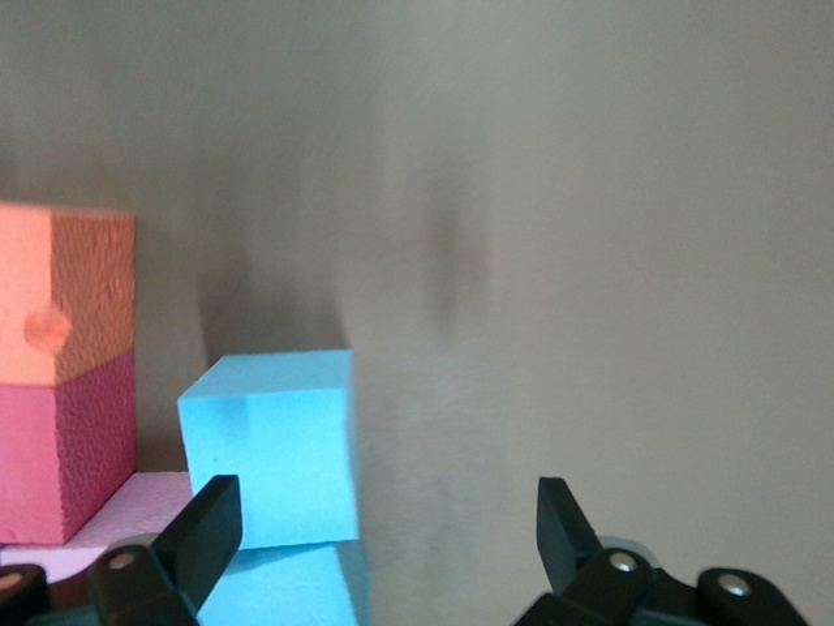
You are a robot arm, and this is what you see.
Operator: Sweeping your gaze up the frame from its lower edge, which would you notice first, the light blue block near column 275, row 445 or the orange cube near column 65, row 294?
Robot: The light blue block.
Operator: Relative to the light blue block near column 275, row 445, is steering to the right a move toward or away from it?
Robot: Away from.
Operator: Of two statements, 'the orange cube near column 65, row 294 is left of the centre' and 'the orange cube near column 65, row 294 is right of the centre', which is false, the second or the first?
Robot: The second.
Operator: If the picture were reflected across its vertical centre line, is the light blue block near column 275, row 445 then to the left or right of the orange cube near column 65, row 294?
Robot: Left.
